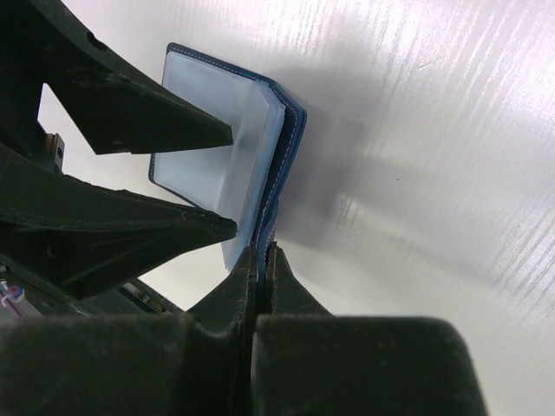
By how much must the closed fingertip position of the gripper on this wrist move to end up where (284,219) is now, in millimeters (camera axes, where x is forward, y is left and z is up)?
(72, -9, 13)

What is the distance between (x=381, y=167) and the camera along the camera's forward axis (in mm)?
182

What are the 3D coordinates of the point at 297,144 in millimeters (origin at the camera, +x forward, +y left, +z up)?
(147, -7, 28)

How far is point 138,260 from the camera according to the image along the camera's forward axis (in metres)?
0.160

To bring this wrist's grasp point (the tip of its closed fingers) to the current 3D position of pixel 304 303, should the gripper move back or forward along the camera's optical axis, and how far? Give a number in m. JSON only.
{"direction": "back", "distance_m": 0.064}

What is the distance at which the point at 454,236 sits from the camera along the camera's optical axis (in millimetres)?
173

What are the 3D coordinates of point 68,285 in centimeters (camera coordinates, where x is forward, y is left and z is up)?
(14.1, 8.8, -3.2)

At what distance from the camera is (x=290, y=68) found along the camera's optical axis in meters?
0.192

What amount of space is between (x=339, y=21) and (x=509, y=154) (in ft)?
0.343

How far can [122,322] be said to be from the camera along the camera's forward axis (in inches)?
1.35

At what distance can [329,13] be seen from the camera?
0.572 ft

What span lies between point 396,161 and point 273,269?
0.331 feet

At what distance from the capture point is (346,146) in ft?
0.618

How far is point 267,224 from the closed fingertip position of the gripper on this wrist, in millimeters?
15

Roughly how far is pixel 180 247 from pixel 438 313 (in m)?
0.143

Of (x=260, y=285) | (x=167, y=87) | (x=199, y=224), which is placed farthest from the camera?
(x=167, y=87)

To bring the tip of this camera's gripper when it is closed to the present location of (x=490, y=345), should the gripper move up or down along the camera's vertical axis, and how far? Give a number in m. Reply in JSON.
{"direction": "down", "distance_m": 0.052}

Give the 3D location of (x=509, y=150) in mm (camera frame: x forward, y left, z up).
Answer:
(152, -104, 27)

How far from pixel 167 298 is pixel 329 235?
17.6cm

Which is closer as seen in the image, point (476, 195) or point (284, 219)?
point (476, 195)

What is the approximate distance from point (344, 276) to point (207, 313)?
14.4cm

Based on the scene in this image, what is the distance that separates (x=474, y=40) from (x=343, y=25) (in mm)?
62

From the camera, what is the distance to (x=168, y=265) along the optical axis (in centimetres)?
29.2

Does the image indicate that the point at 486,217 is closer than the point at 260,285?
No

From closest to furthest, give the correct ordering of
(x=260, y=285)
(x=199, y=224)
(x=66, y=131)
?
(x=260, y=285) → (x=199, y=224) → (x=66, y=131)

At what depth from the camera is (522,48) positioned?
141mm

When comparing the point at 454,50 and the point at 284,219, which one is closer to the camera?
the point at 454,50
